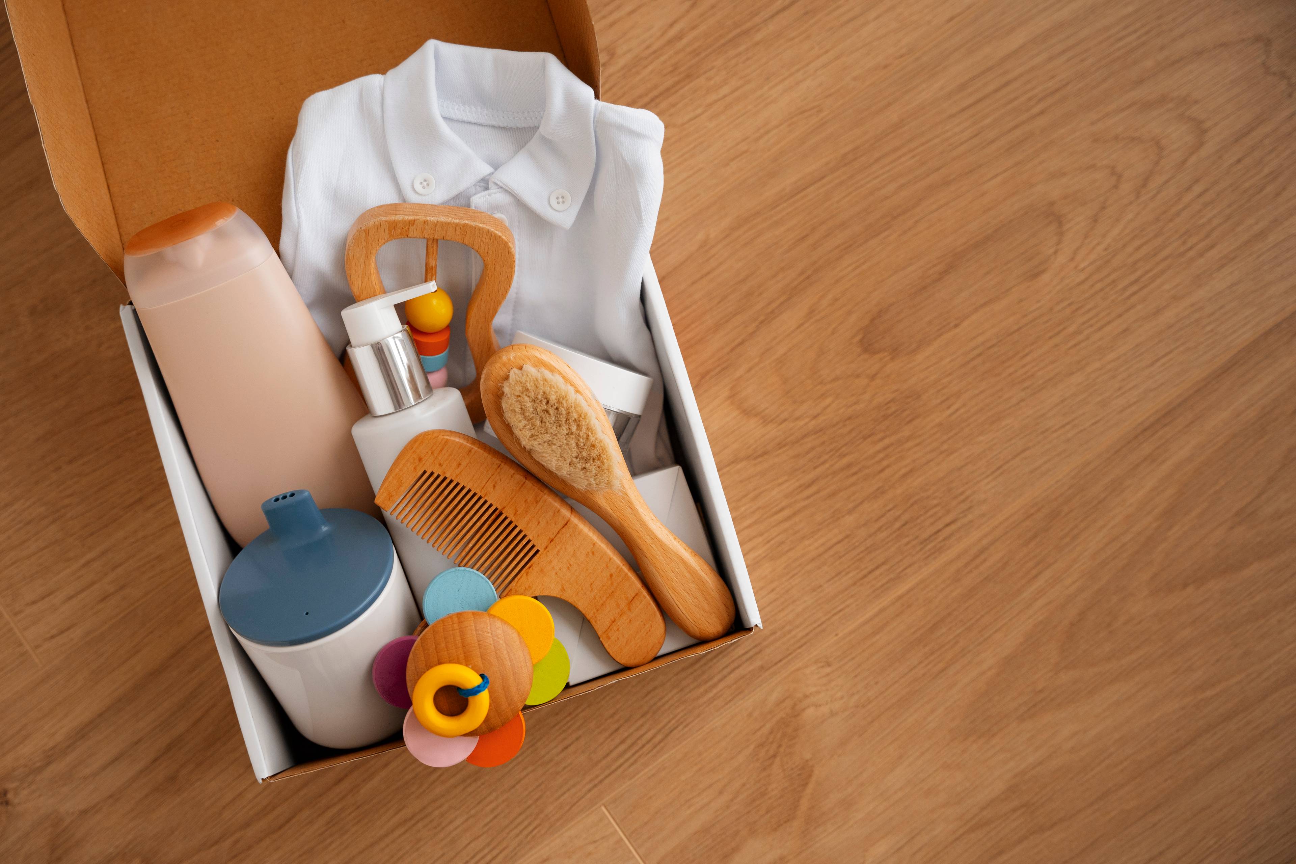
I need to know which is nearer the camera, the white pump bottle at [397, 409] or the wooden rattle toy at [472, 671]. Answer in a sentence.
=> Between the white pump bottle at [397, 409] and the wooden rattle toy at [472, 671], the one closer to the camera is the wooden rattle toy.
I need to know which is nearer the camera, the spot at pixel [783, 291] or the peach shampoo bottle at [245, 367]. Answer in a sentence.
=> Between the spot at pixel [783, 291] and the peach shampoo bottle at [245, 367], the one closer to the camera is the peach shampoo bottle at [245, 367].
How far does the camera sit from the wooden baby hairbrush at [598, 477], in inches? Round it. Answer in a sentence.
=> The estimated depth of the wooden baby hairbrush at [598, 477] from the camera is 15 in.
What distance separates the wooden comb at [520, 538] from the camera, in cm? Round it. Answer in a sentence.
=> Relative to the camera, the wooden comb at [520, 538] sits at a depth of 41 cm.
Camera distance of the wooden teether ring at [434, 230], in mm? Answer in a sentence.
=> The wooden teether ring at [434, 230] has a depth from the camera of 422 mm.
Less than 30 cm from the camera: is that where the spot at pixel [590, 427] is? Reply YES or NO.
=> NO
